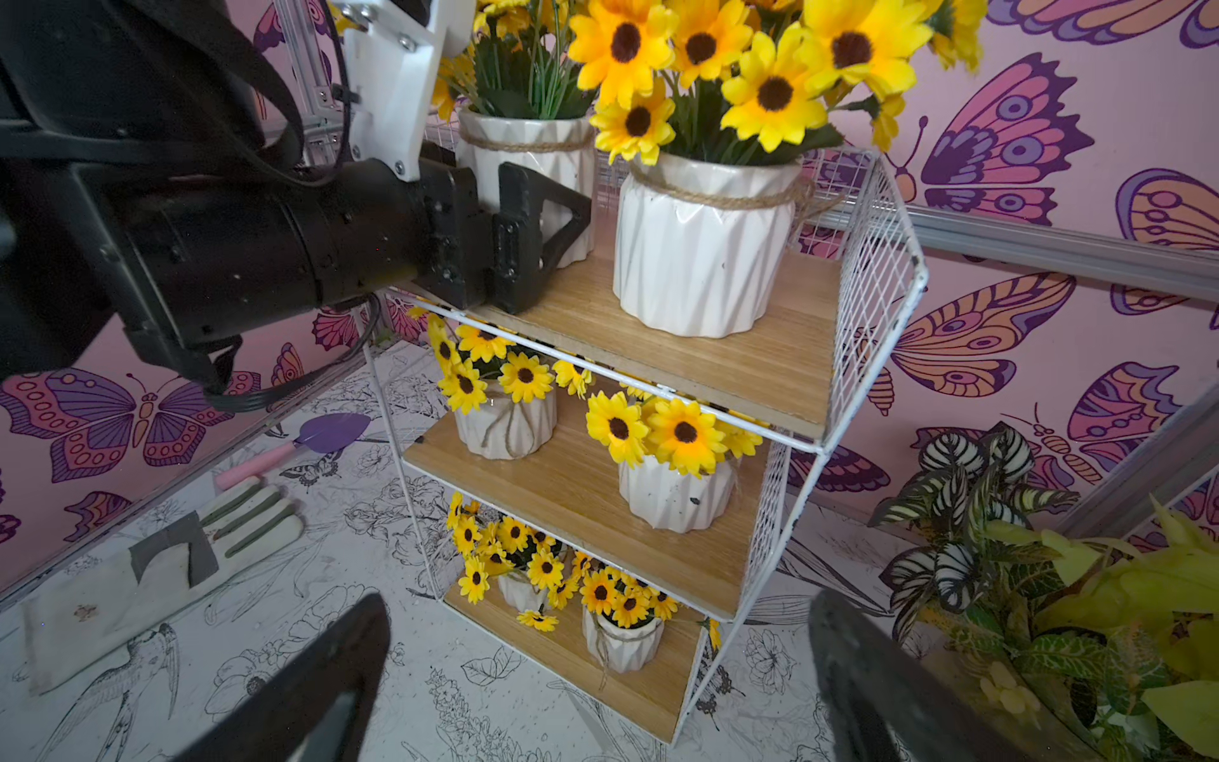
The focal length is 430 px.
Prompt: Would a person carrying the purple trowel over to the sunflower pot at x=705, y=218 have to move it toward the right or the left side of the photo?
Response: right

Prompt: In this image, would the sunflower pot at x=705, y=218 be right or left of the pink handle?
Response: right

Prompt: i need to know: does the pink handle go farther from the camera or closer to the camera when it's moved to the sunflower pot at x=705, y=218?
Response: closer

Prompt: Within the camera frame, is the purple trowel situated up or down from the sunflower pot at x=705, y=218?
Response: down

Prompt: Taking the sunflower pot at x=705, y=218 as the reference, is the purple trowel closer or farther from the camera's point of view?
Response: farther

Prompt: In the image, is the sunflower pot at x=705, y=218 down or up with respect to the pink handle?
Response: up

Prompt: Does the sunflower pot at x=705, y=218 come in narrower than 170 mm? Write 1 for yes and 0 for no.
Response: 1

